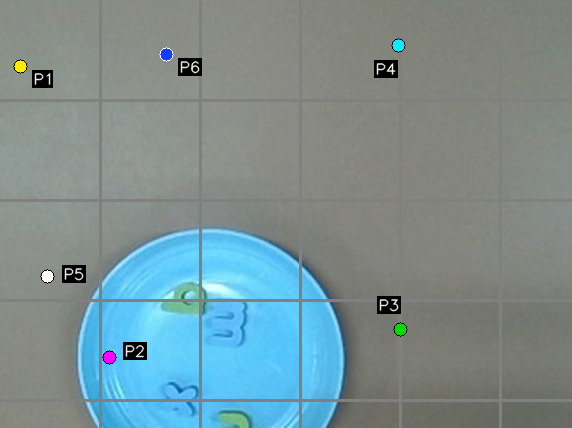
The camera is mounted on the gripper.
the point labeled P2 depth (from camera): 52.2cm
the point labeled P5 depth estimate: 53.5cm
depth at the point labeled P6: 53.6cm
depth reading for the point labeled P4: 53.4cm
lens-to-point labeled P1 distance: 53.8cm
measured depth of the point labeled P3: 52.8cm
